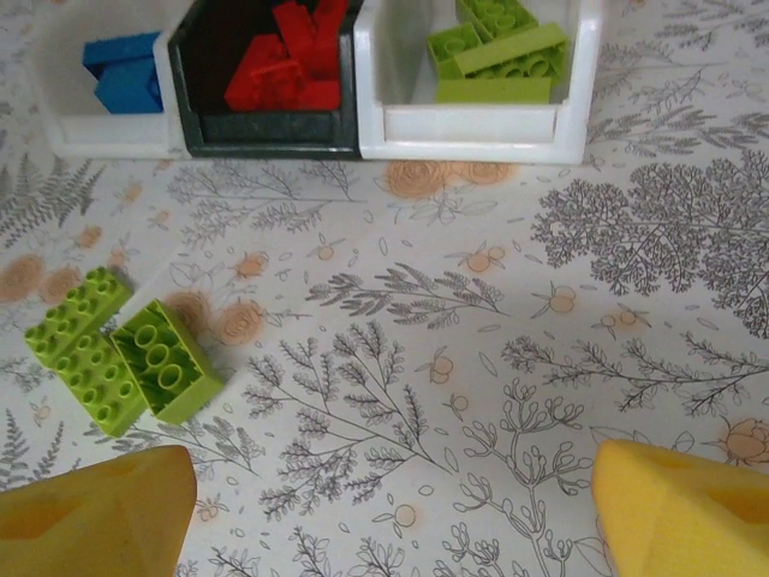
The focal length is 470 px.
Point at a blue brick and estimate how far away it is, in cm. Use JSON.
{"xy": [124, 90], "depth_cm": 31.0}
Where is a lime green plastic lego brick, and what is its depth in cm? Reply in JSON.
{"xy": [177, 379], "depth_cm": 24.6}
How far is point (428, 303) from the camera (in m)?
0.25
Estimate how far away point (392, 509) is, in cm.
20.5
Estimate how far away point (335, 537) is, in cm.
20.4
